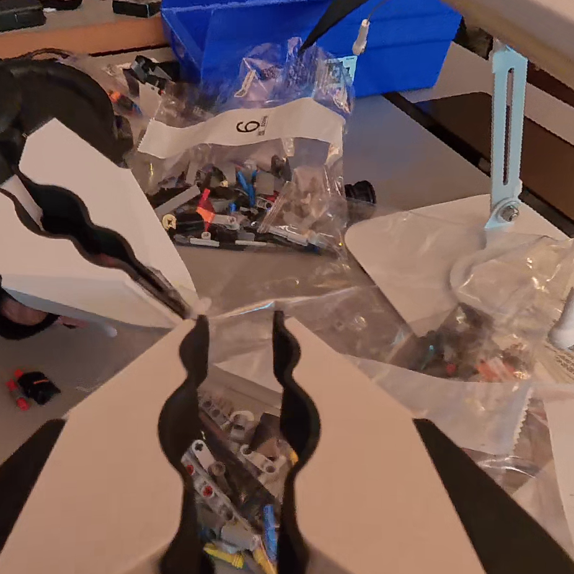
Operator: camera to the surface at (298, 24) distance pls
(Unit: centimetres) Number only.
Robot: 53.7
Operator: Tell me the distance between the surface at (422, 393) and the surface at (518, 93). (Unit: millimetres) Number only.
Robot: 211
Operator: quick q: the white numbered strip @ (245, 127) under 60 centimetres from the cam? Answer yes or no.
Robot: yes
